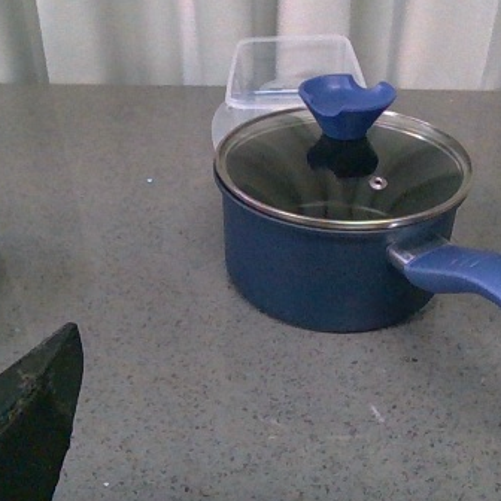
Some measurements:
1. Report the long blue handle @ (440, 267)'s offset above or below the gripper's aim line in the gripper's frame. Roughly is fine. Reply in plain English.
You'd move 11 cm down.
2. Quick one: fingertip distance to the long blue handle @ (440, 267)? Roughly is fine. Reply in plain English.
Close to 21 cm.
